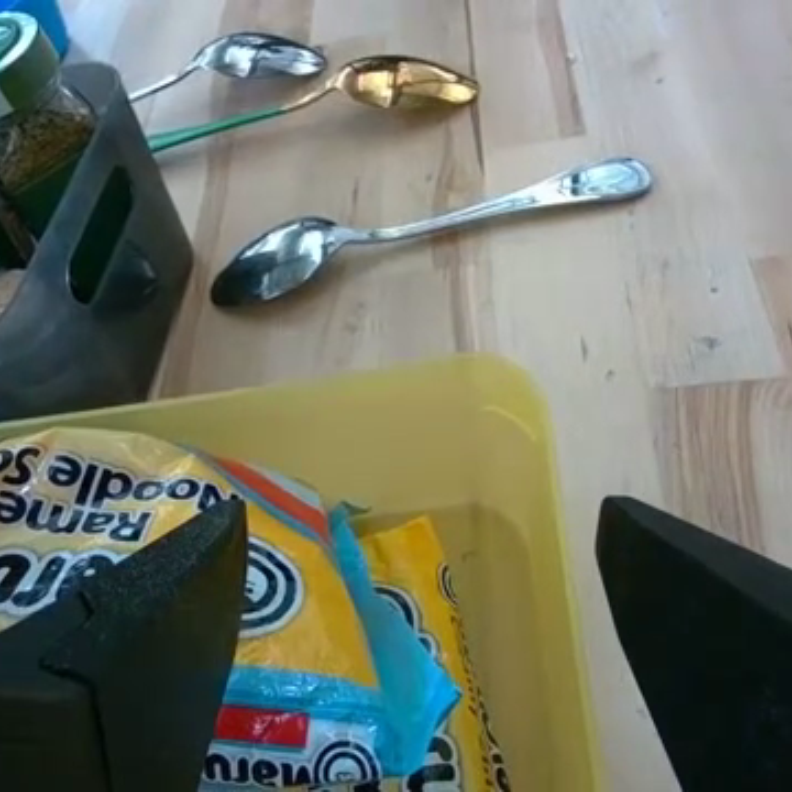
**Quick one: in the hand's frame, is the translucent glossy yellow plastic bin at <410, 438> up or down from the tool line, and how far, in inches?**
Down by 0.8 inches

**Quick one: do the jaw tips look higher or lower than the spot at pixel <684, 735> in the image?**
Higher

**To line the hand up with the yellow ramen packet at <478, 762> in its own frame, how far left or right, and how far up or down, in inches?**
Right by 0.6 inches; down by 2.9 inches

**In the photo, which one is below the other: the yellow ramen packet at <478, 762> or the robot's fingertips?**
The yellow ramen packet at <478, 762>

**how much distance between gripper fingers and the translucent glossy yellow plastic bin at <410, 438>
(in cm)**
Around 8.6 centimetres

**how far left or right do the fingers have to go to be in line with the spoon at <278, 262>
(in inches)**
Left by 1.7 inches

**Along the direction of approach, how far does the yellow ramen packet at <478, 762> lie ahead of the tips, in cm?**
Around 2.5 centimetres

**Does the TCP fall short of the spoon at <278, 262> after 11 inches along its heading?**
Nope

